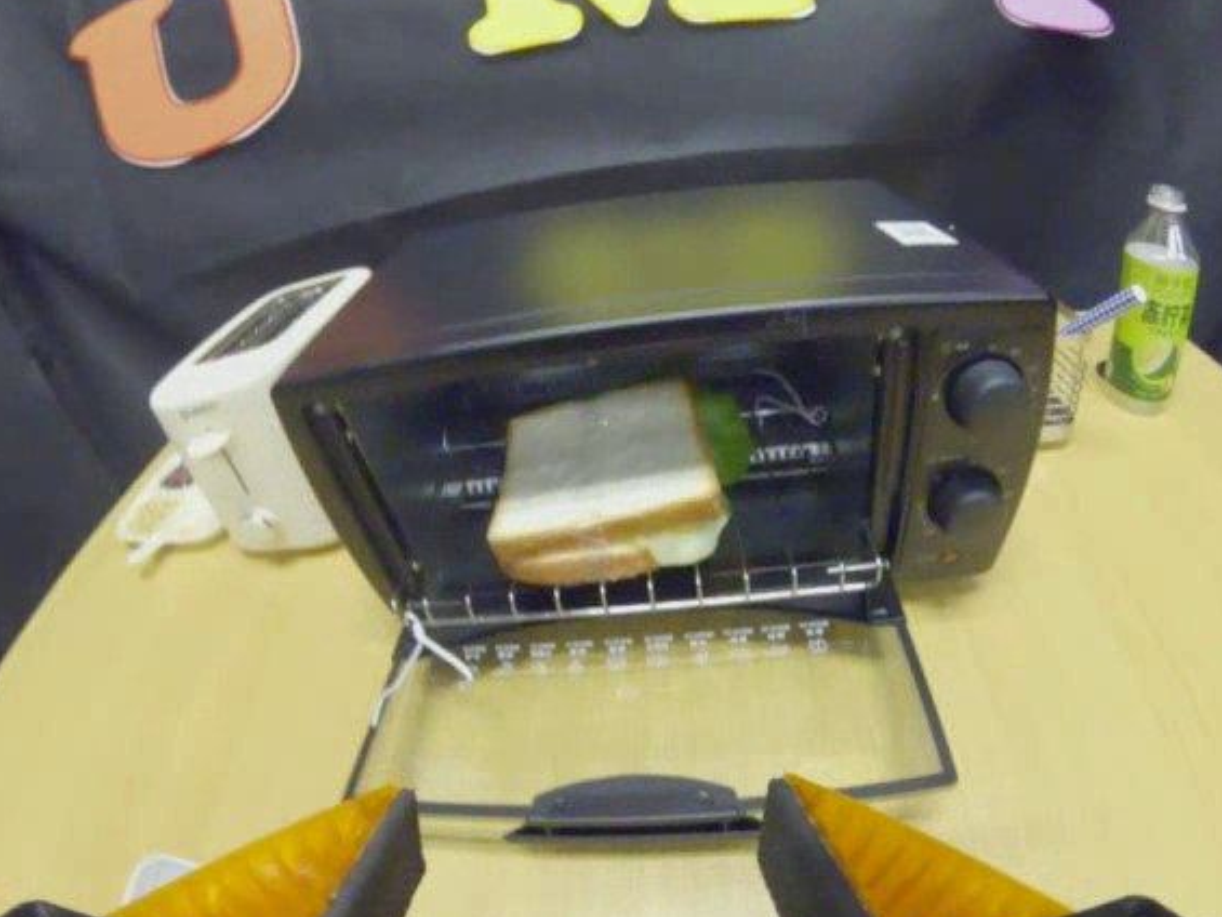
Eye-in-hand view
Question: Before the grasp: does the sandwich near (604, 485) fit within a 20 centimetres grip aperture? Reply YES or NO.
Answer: YES

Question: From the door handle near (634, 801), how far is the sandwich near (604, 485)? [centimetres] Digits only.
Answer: 15.1

